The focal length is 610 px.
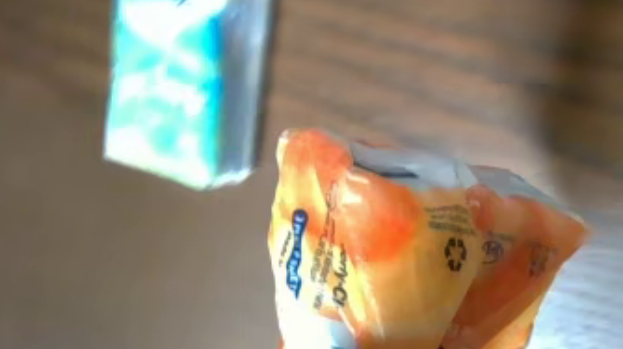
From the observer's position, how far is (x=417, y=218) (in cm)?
8.1

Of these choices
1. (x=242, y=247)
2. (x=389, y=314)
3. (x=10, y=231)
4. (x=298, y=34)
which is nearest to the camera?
(x=389, y=314)

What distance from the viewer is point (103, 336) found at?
0.298 metres

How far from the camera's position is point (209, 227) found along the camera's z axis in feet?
0.826

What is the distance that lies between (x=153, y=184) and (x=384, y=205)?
19.8cm

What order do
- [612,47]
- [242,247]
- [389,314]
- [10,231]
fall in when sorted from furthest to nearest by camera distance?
[10,231], [242,247], [612,47], [389,314]

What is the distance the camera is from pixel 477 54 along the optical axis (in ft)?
0.602

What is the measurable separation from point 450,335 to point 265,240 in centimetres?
15.2

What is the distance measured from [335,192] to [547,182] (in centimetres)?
11.2

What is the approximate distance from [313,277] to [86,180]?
0.219 metres

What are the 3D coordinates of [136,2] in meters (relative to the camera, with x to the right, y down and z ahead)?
(-0.058, -0.058, 0.210)

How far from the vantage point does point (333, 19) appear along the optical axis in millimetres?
207

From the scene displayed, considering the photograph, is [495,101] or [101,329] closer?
[495,101]

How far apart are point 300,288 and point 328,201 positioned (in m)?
0.015

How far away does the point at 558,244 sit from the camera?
0.095 metres

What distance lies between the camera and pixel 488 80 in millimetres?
183

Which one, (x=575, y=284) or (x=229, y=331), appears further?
(x=229, y=331)

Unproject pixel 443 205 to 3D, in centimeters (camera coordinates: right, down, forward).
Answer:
(1.9, 0.4, 8.4)

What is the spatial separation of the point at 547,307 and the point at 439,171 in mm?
112

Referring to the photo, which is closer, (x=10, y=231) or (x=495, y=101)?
(x=495, y=101)

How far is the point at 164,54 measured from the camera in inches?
8.13

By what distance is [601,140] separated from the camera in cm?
16.8

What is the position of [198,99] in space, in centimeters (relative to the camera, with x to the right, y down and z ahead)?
(-3.7, -2.5, 20.6)
